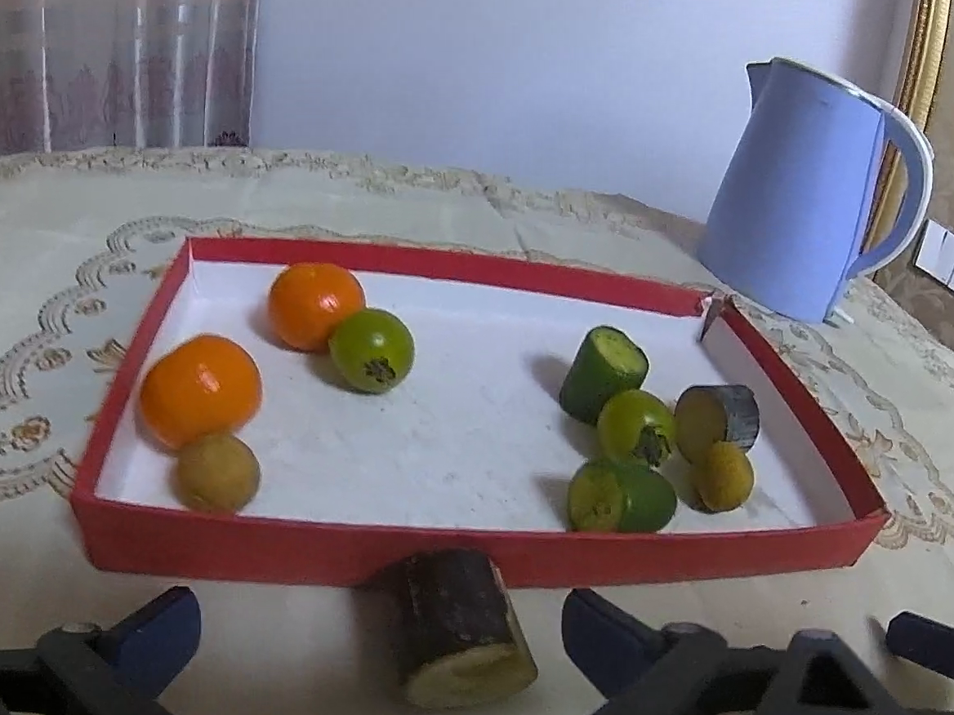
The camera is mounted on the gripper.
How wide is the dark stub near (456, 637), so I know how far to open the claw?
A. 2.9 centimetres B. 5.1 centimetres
A
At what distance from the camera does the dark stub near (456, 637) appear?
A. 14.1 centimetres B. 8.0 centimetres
A
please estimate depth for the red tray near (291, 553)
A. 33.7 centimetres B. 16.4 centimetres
B
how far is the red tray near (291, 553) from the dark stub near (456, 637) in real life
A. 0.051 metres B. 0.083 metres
A
